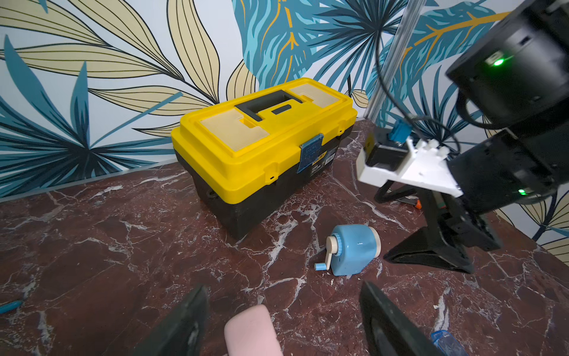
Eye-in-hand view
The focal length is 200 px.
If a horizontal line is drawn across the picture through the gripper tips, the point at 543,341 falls below it.
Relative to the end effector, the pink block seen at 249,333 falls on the left.
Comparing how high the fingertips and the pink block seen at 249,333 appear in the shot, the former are higher.
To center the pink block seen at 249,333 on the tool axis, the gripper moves 0.04 meters left and 0.16 meters down.
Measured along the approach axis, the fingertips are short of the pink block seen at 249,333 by 0.06 meters.
